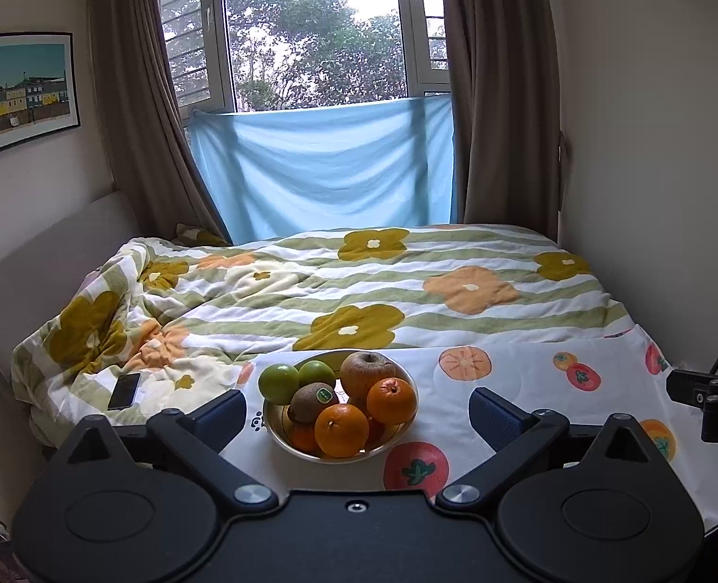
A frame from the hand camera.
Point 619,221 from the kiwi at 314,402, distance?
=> 49.5 inches.
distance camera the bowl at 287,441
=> 15.3 inches.
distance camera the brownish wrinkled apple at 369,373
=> 16.8 inches.
